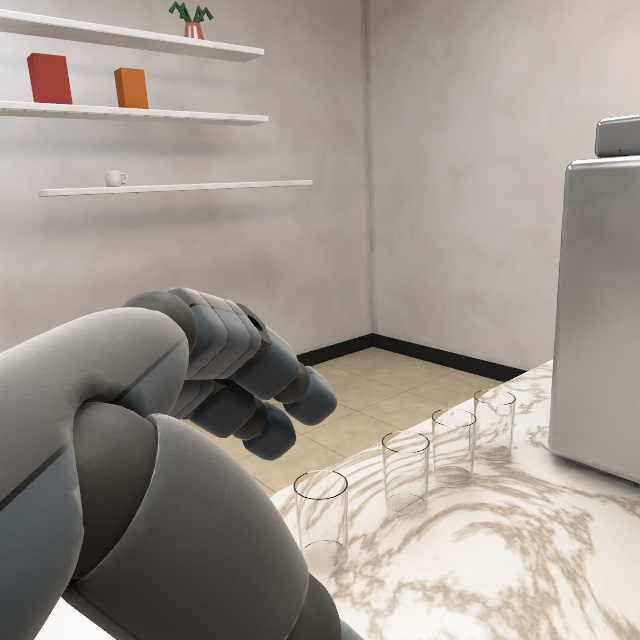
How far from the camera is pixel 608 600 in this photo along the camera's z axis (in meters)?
0.522

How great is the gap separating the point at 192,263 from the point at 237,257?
0.336 metres

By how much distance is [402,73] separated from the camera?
3812 millimetres

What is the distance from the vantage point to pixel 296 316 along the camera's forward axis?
400.5 centimetres

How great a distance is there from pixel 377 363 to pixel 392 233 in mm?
1037

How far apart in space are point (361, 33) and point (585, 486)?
4.048 metres

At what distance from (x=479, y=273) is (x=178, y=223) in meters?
2.035

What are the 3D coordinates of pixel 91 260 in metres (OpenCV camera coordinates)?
(-1.295, -0.337, 2.985)

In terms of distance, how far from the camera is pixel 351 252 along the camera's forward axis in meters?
4.268

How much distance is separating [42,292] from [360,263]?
2.395 m

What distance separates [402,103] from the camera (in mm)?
3863

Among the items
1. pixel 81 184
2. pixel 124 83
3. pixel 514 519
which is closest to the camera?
pixel 514 519

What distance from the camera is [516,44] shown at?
10.303ft

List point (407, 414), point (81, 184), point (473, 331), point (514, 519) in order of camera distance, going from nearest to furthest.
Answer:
point (514, 519), point (81, 184), point (407, 414), point (473, 331)

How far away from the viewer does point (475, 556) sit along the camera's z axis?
0.592 m

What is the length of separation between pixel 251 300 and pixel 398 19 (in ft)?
7.406

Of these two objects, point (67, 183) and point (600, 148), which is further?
point (67, 183)

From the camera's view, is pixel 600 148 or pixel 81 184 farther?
pixel 81 184

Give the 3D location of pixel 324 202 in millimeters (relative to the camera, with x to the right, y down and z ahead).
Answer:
(34, -894, 4006)

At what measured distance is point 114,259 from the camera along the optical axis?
3.066 meters

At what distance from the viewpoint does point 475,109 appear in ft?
11.237

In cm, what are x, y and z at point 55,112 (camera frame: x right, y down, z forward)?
(-111.0, -87.1, 220.9)

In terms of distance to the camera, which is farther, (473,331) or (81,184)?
(473,331)
